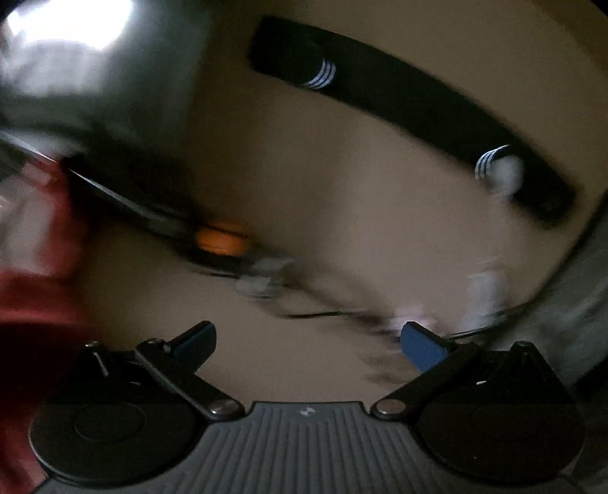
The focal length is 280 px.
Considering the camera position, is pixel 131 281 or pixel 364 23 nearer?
pixel 364 23

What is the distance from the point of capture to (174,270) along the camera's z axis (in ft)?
1.182

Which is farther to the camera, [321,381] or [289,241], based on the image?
[289,241]

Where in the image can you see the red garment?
[34,304]

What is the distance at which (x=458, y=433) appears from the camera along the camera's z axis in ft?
0.142

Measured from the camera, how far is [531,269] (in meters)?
0.317

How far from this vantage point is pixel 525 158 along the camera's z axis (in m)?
0.242

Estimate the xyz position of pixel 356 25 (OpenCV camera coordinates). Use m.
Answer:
(0.056, -0.247, 0.234)

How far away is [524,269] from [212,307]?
1.417ft

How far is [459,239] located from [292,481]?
0.380 metres

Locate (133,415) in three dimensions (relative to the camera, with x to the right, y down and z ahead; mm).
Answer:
(-37, 35, 47)

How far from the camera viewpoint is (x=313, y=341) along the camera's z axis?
36.6 cm

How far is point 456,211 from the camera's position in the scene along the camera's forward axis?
330 millimetres

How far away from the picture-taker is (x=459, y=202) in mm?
322

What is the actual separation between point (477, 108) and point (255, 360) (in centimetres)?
37.9

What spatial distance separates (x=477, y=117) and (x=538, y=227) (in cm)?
17.3

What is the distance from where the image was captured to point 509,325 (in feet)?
1.018

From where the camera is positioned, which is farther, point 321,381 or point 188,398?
point 321,381
